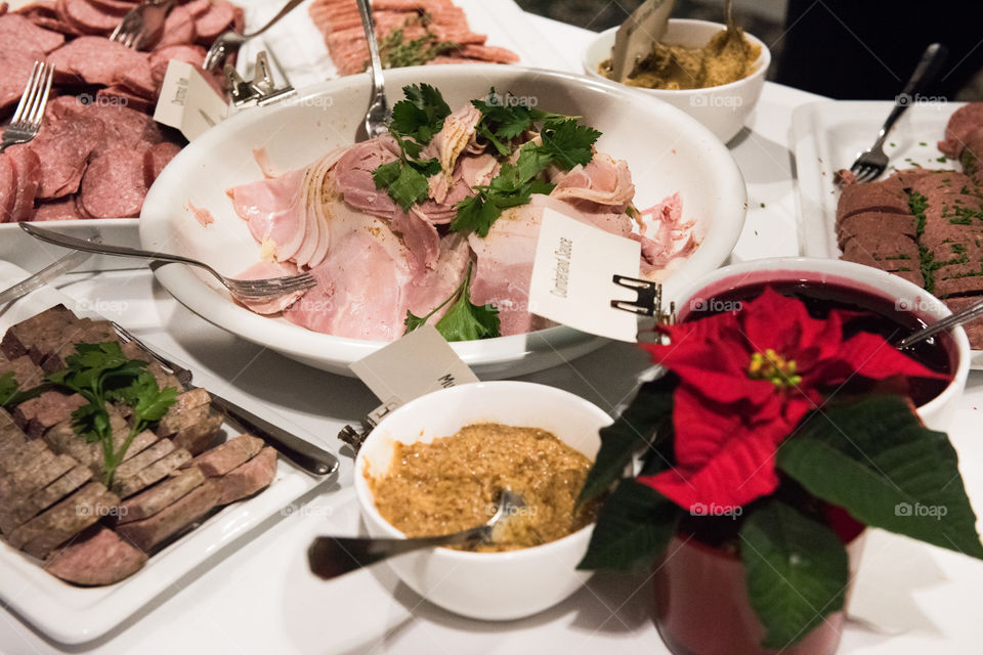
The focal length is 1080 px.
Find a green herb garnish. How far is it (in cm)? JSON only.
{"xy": [111, 386], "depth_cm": 61.7}
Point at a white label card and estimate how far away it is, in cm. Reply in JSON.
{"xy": [583, 276], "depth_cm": 57.3}
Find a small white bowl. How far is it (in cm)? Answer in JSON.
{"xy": [845, 278], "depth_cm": 54.6}
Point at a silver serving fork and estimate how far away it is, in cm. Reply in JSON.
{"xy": [165, 258], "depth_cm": 66.2}
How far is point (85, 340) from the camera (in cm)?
64.4
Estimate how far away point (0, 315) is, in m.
0.702
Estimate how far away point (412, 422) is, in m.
0.554
